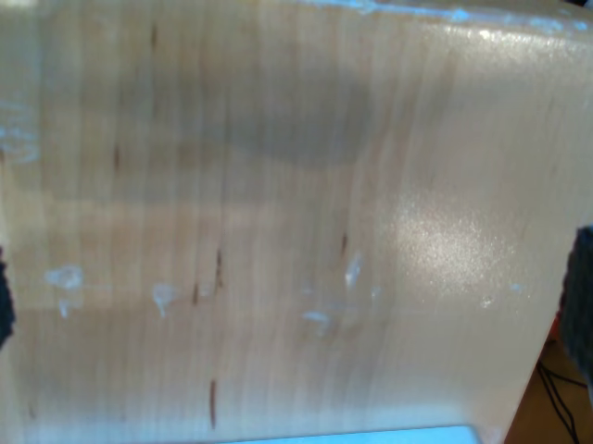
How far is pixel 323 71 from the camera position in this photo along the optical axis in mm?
109

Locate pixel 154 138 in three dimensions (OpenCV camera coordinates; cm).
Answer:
(-2.9, -1.6, 10.9)

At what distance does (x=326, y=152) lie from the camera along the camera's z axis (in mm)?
117

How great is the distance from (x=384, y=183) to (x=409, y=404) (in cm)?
6.9

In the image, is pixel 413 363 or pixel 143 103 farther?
pixel 413 363

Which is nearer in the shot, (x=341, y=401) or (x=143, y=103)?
(x=143, y=103)

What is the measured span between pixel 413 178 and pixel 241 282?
0.045m

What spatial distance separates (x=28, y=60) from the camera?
98mm

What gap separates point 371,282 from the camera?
0.443 feet

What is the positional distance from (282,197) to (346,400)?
2.53 inches

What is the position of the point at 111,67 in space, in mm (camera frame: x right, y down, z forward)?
(-34, -27, 101)

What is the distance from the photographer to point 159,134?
0.357ft

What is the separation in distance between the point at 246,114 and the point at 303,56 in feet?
0.050

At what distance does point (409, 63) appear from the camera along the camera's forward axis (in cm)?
11.1

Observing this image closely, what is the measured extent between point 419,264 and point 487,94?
4.2 centimetres

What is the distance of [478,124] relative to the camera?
0.120 meters

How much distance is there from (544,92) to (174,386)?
10.8 centimetres

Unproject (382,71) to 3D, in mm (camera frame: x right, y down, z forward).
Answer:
(15, -29, 111)

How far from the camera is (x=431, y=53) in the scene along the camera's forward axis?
111 mm

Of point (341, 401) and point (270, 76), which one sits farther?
point (341, 401)

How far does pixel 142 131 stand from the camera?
108 millimetres
